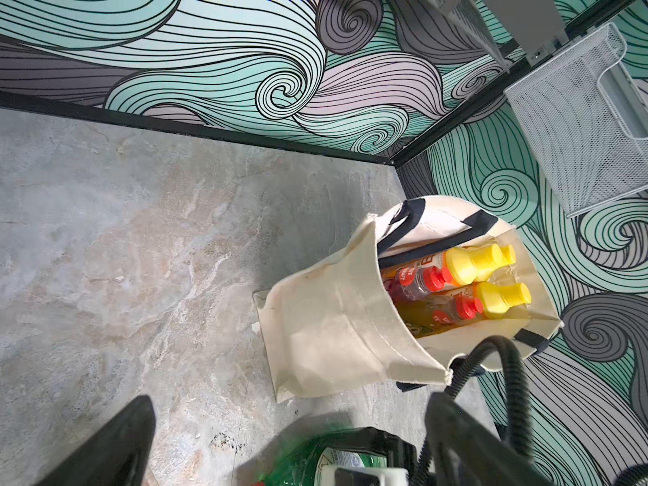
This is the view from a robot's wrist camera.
Q1. Cutting the print down the middle and keeping only the right piece, would you still have most of the red cap @ (468,304)?
A1. Yes

Q2. Sweeping right in the camera image, does the gripper travel toward or away from the red cap @ (468,304)?
A2. Toward

